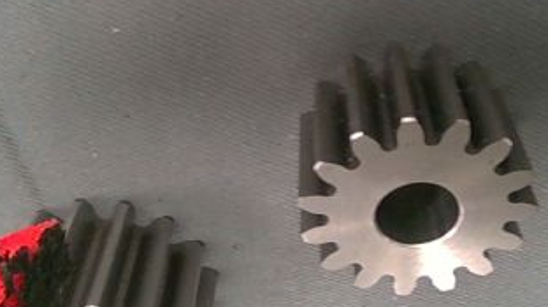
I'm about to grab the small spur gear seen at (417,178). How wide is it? About 40 millimeters
